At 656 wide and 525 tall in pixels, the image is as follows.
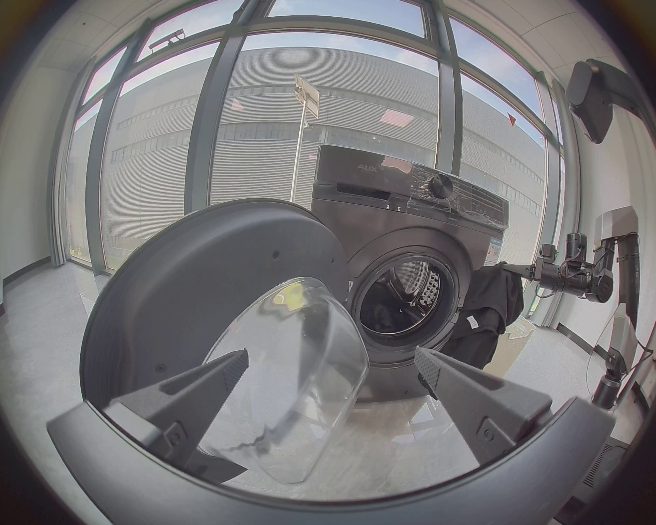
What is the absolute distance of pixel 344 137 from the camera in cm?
89.1

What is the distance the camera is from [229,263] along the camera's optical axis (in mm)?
121

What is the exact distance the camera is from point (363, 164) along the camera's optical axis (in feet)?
1.165

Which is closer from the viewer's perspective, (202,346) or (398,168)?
(202,346)

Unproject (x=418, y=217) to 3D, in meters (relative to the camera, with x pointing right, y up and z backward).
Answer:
(0.216, 0.107, -0.387)

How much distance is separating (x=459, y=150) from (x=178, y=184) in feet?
5.492

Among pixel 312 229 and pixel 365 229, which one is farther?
pixel 365 229

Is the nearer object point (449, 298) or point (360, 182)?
point (360, 182)

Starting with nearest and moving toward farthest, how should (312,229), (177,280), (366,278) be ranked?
(177,280) → (312,229) → (366,278)

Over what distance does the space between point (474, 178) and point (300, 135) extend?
1.114 metres

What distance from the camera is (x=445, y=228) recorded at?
396 mm

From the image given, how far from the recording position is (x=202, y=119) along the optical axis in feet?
2.305

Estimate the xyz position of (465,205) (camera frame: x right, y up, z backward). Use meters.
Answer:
(0.355, 0.145, -0.374)

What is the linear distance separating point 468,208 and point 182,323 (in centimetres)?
56.9

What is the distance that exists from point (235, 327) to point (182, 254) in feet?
0.259

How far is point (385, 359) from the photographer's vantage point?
516 millimetres

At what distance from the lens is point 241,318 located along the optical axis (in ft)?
0.472

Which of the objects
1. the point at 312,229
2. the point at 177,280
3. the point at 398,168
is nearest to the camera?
the point at 177,280

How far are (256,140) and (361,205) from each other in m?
0.926

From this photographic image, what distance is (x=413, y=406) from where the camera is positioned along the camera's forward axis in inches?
22.67

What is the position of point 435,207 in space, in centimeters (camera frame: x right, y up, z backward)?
(25.9, 13.0, -37.7)

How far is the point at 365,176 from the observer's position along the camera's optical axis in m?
0.357

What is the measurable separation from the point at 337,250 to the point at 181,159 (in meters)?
1.152
